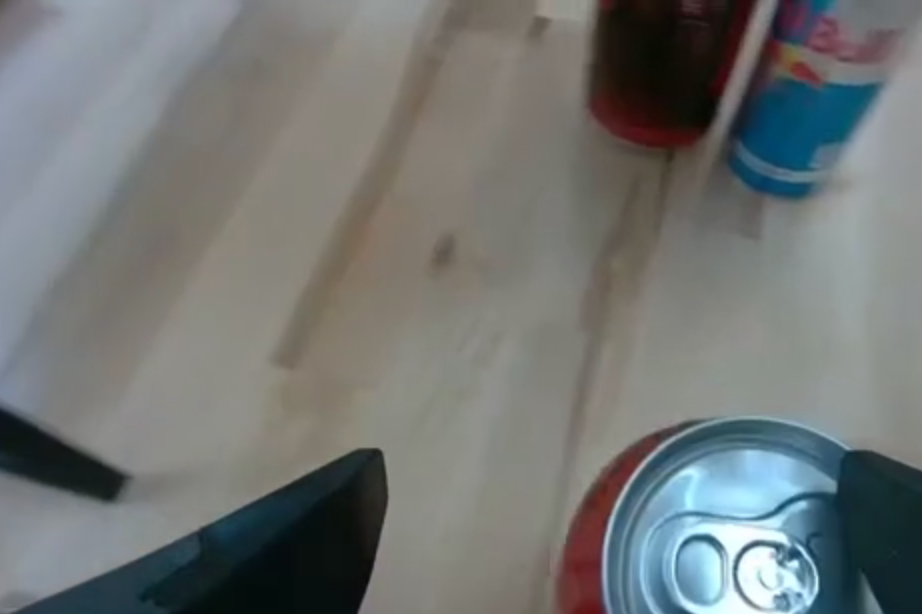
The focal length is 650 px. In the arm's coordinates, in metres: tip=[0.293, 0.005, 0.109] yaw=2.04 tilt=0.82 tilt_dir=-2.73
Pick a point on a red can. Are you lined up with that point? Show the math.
Red can: pixel (667, 41)
Spot straight below the gripper: (615, 479)
Error right in the picture ≈ 0.035 m
Error up in the picture ≈ 0.189 m
Picture right, in the arm's axes = (cos(yaw), sin(yaw)) = (cos(2.04), sin(2.04)) = (-0.452, 0.892)
Picture up, in the arm's axes = (-sin(yaw), cos(yaw)) = (-0.892, -0.452)
Move = error right * picture right + error up * picture up = 0.035 * (-0.452, 0.892) + 0.189 * (-0.892, -0.452) = (-0.184, -0.054) m
Target = tip + move = (0.293, 0.005) + (-0.184, -0.054) = (0.109, -0.049) m
Length of the move = sqrt((-0.184)^2 + (-0.054)^2) = 0.192 m
Lined up (within 0.02 m)? 0.192 >= 0.02, so no
